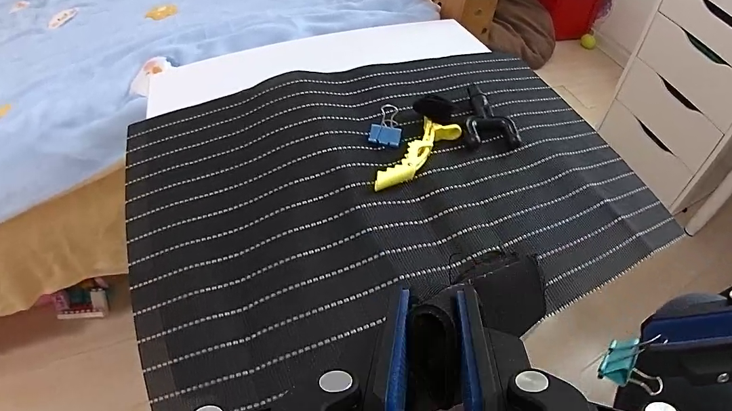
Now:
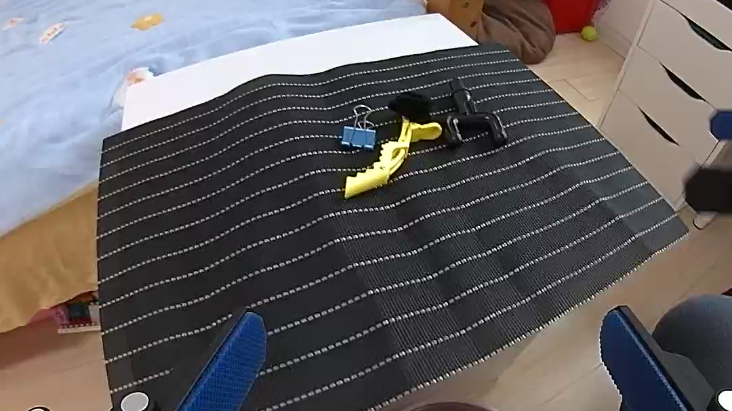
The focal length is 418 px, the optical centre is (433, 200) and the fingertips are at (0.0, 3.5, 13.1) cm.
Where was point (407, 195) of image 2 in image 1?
[430, 190]
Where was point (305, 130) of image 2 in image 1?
[333, 125]
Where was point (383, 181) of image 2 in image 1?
[410, 176]
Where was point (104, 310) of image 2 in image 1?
[134, 292]
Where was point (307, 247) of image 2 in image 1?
[340, 235]
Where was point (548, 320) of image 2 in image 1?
[560, 308]
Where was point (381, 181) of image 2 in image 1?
[408, 176]
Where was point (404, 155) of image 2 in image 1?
[428, 153]
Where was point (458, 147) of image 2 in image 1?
[476, 148]
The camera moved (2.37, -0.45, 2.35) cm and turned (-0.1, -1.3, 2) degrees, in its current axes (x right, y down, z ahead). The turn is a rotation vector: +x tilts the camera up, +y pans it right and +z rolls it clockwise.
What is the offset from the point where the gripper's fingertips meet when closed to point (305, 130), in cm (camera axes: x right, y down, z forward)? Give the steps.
Match in image 1: (333, 125)
Lens distortion: too large to triangulate
Depth ≈ 31.9 cm
Right of the camera ≈ -10.2 cm
Down from the camera ≈ -5.6 cm
Offset = (right, down, depth) − fingertips = (-10.2, -5.6, 31.9) − (0.0, 3.5, 13.1) = (-10.2, -9.1, 18.8) cm
Would the fingertips close on that exact spot? no
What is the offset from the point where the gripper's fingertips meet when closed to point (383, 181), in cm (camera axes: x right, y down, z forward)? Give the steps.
Match in image 1: (410, 176)
Lens distortion: small
With the camera's turn undone = (410, 176) rotated by (0.1, 1.3, -2) degrees = (419, 176)
Parallax in x = 419 − 383 = 36 px
Pixels from centre = 419 − 433 = -14 px
Depth = (focal length × move right − pixels from centre × move ahead) / parallax = (418 × 2.37 − (-14) × 2.35) / 36 = (990.66 − (-32.9)) / 36 = 1023.56 / 36 = 28.4 cm
Right of the camera = (x − centre x) × depth / focal length = (383 − 433) × 28.4 / 418 = -3.4 cm
Down from the camera = (y − centre y) × depth / focal length = (181 − 200) × 28.4 / 418 = -1.3 cm
Offset = (right, down, depth) − fingertips = (-3.4, -1.3, 28.4) − (0.0, 3.5, 13.1) = (-3.4, -4.8, 15.3) cm
Would the fingertips close on that exact spot? no
